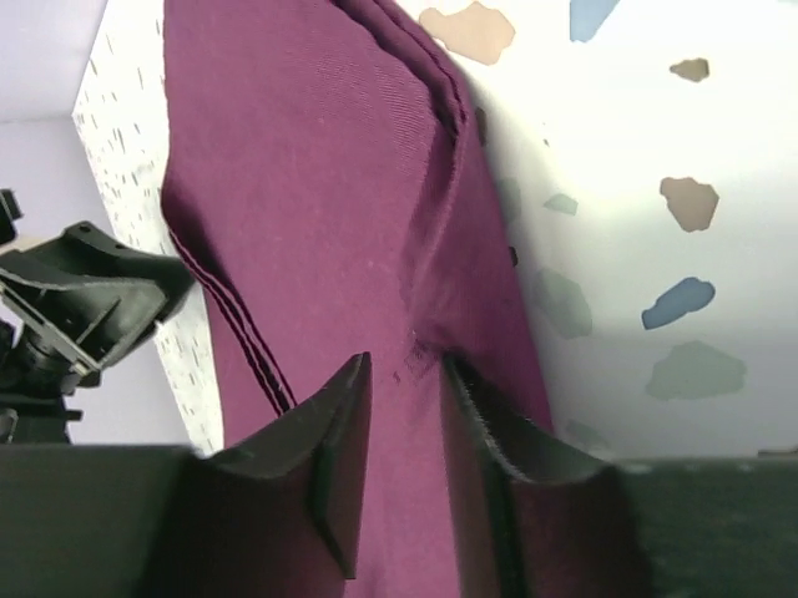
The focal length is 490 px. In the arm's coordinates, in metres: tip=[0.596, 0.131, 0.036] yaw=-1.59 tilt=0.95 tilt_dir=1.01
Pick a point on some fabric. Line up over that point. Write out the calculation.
Fabric: at (333, 214)
Where the gripper would land: (428, 354)
Error right in the image ≈ -0.056 m
Error up in the image ≈ 0.033 m
Image right, in the arm's axes = (cos(yaw), sin(yaw)) = (cos(-1.59), sin(-1.59)) = (-0.019, -1.000)
Image up, in the arm's axes = (-sin(yaw), cos(yaw)) = (1.000, -0.019)
Move = error right × image right + error up × image up = -0.056 × (-0.019, -1.000) + 0.033 × (1.000, -0.019) = (0.034, 0.055) m
Goal = tip + move = (0.596, 0.131) + (0.034, 0.055) = (0.630, 0.186) m
Distance to move = √(0.034² + 0.055²) = 0.065 m
Already lined up (within 0.02 m)? 0.065 ≥ 0.02, so no
